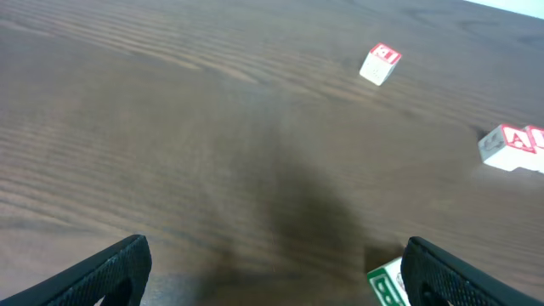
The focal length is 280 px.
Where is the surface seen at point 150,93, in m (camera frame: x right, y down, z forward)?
(-0.119, -0.058, 0.264)

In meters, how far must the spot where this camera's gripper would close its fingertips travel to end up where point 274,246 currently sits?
0.11

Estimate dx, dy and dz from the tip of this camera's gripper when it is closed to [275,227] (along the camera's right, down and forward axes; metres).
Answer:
(0.002, 0.022, 0.114)

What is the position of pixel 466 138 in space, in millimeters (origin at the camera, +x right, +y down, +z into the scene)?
(207, -16, 295)

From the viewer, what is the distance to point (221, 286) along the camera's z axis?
0.593 feet

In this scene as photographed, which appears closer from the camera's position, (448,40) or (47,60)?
(47,60)

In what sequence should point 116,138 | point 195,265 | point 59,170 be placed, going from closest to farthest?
point 195,265, point 59,170, point 116,138

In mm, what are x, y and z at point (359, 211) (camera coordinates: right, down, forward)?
(70, 48, 227)

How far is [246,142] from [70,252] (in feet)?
0.49

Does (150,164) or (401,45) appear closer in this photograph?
(150,164)

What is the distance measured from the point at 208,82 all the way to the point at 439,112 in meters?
0.26

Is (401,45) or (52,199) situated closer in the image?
(52,199)

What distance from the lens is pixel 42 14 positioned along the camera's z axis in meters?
0.30

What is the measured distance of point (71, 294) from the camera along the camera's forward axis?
6.1cm

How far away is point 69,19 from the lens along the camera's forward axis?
1.007 ft

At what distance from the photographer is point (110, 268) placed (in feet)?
0.24

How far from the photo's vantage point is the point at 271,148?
9.83 inches

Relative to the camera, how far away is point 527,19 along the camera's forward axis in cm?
49.4

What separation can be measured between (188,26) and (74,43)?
12.1 cm

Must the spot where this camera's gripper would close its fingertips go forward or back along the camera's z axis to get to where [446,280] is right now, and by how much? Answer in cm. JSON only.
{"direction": "back", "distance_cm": 2.3}

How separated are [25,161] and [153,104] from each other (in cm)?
10.5

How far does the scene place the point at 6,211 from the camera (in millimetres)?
187

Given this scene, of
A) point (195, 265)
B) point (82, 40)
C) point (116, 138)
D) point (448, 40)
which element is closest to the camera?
point (195, 265)

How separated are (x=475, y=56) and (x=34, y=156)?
532 millimetres

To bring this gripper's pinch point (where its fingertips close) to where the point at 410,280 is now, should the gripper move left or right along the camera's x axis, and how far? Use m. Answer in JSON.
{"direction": "right", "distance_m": 0.046}

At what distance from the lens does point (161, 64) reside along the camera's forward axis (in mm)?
290

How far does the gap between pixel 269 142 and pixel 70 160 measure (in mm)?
160
